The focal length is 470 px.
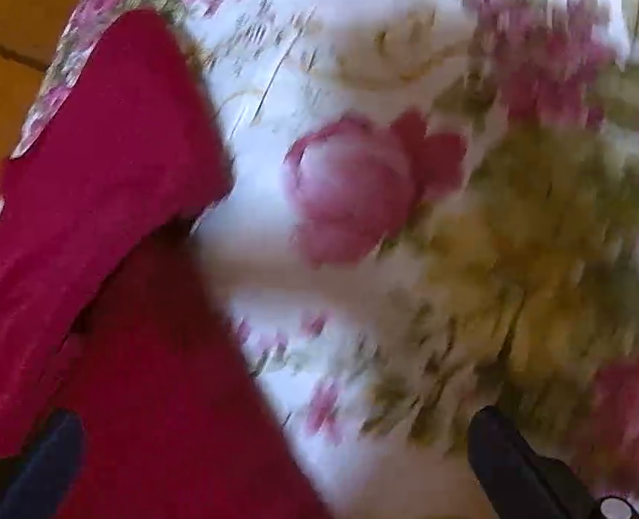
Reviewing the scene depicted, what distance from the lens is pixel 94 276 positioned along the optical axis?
0.191 m

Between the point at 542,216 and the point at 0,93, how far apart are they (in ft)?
1.698

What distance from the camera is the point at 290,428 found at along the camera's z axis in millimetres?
150

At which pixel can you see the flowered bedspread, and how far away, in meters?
(539, 156), 0.122 meters

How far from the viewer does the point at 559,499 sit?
0.069 metres

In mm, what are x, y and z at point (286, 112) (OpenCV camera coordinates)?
(-13, -61, 185)

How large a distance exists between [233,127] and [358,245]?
92 millimetres

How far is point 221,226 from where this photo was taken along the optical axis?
0.191m

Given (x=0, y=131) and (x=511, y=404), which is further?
(x=0, y=131)

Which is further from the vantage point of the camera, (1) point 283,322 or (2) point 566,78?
(1) point 283,322

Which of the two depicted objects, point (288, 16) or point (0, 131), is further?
point (0, 131)

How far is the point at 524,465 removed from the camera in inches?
3.19

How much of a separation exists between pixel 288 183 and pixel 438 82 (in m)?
0.067

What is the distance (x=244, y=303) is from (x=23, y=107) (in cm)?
42.9

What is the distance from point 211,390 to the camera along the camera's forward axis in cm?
16.3

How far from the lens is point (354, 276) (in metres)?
0.149

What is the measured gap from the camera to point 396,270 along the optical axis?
0.141 metres

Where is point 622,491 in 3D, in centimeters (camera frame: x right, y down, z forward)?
(8.0, 5.7, 9.0)
